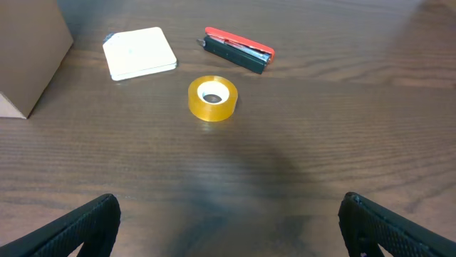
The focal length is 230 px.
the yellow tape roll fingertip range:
7.5 inches
